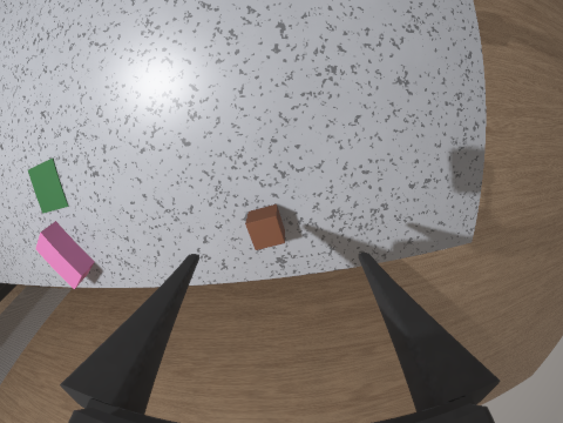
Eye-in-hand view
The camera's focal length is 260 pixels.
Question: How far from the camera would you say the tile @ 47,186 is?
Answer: The camera is 253 mm from the tile @ 47,186.

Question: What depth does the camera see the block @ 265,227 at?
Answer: I'd estimate 246 mm.

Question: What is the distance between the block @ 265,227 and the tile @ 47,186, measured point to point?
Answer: They're about 313 mm apart.

